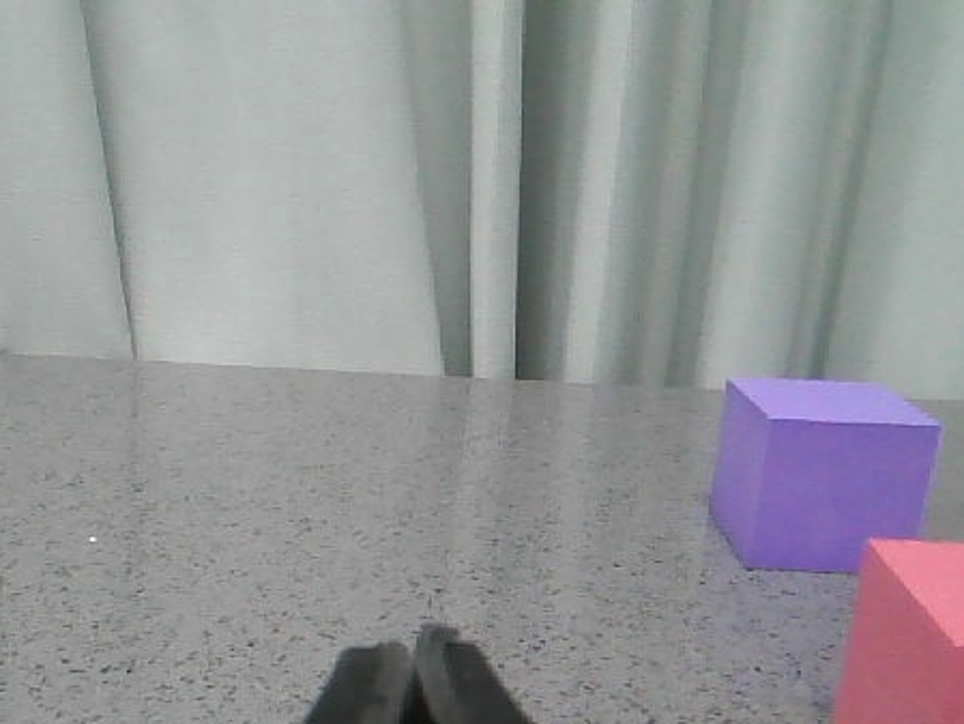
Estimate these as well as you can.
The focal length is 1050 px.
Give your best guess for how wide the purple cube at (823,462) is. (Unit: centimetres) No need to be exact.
8 centimetres.
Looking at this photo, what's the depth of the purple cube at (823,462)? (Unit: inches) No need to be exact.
15 inches.
